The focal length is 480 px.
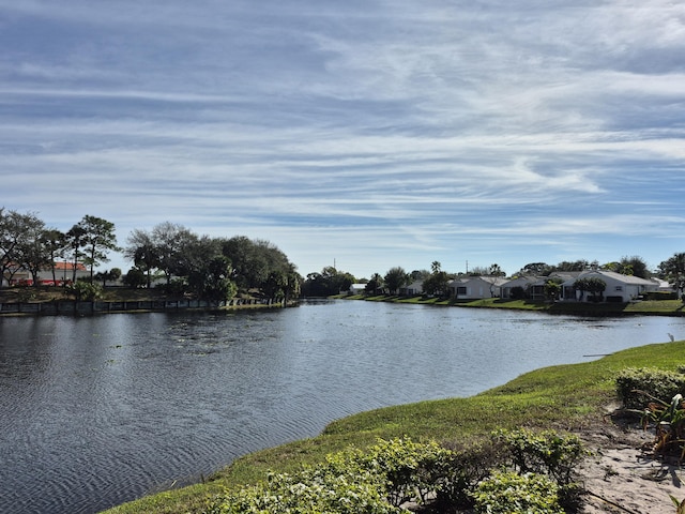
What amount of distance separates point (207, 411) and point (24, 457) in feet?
20.5

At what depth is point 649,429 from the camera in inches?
397

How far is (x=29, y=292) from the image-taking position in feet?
253

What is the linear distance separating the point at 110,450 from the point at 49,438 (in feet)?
8.90

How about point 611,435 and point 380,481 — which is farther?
point 611,435

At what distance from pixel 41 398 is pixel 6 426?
3.94m

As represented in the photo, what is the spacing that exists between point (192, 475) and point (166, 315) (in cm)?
6323

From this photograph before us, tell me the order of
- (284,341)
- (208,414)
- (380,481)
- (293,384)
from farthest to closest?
(284,341)
(293,384)
(208,414)
(380,481)

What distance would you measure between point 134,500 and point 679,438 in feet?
36.7

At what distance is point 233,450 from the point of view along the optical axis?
47.8ft

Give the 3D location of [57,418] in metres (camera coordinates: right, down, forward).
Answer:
(-10.68, 6.03, 18.06)

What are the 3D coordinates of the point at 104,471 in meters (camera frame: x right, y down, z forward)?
(-6.48, 5.84, 13.12)

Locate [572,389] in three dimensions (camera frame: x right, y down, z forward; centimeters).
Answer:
(728, 419, 1530)

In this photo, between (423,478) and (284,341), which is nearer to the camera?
(423,478)

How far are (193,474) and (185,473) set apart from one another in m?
0.29

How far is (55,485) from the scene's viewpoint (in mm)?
12336

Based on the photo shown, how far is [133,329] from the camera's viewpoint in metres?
50.3

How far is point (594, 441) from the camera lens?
31.1 ft

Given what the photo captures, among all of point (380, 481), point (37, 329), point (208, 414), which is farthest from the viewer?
point (37, 329)

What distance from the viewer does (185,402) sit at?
20.5 m

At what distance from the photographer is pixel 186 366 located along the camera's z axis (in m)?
28.7

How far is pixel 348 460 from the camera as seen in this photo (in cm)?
663

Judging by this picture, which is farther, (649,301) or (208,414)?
(649,301)
